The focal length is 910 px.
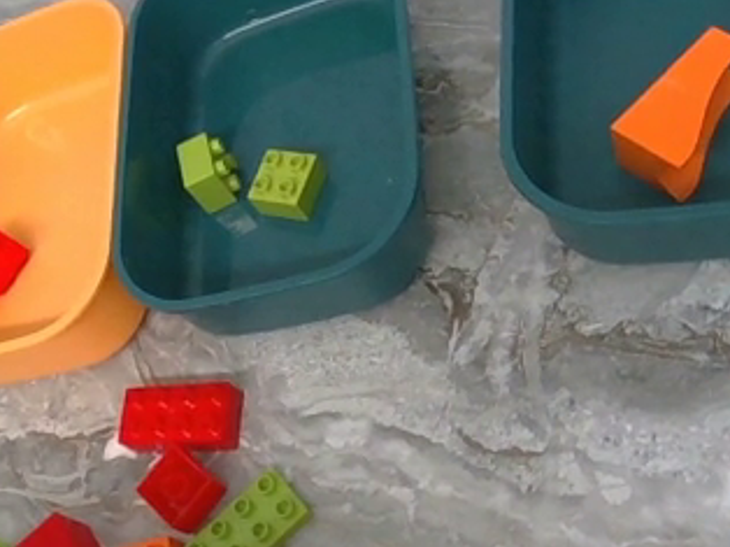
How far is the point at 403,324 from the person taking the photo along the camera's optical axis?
46.6cm

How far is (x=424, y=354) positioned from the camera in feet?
1.492

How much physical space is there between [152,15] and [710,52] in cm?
30.4

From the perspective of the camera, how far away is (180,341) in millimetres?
506

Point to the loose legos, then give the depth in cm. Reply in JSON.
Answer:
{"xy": [180, 413], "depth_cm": 46.2}

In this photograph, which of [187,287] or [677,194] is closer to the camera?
[677,194]

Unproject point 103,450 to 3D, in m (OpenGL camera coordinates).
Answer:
(-0.146, -0.099, -0.489)

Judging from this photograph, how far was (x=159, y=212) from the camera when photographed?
0.507 m

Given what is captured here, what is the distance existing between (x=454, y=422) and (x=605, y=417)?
66 mm

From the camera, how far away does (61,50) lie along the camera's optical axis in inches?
23.28

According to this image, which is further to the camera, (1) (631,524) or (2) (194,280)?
(2) (194,280)

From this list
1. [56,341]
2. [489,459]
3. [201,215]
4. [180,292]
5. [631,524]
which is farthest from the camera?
[201,215]

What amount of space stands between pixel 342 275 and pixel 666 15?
218 mm

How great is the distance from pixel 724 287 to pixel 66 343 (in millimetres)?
321

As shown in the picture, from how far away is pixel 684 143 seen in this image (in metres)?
0.424

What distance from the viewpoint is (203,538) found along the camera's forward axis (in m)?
0.434

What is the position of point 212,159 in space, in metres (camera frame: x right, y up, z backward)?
(-0.087, 0.064, -0.515)

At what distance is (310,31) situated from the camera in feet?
1.886
